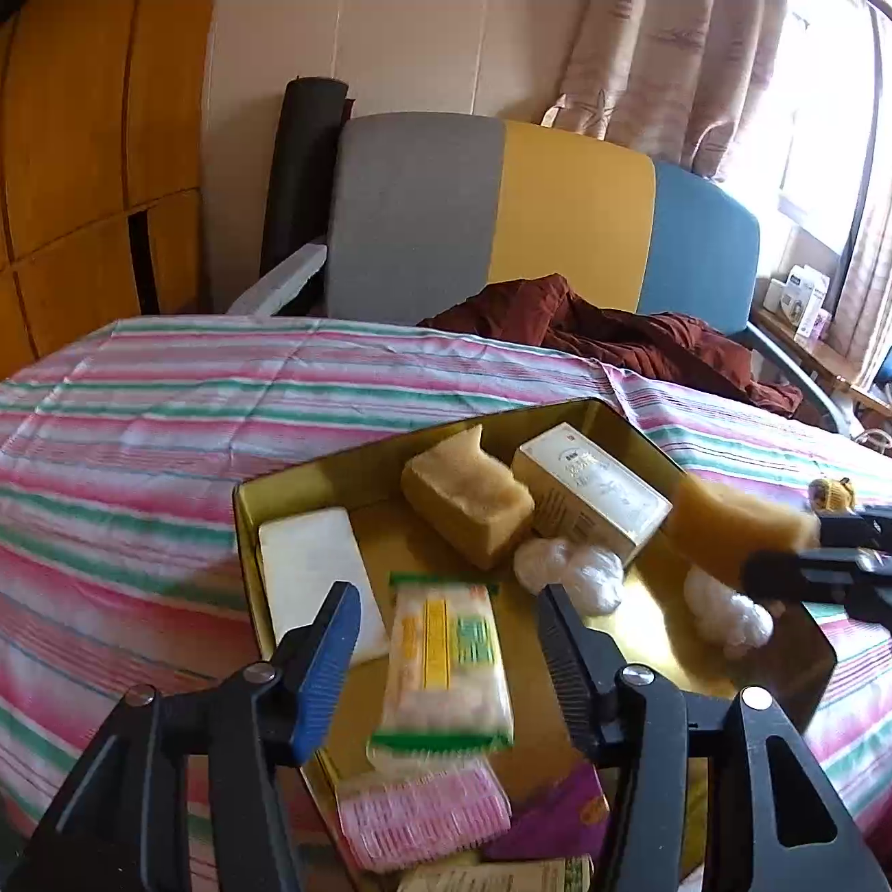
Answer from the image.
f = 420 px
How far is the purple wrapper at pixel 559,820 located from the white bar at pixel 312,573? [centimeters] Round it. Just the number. 17
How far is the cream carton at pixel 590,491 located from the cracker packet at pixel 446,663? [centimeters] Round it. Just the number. 13
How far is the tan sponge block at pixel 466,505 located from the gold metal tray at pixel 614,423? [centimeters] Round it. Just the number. 15
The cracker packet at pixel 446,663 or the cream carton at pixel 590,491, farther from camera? cream carton
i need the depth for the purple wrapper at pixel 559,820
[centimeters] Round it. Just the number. 12
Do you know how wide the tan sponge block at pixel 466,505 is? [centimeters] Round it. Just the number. 6
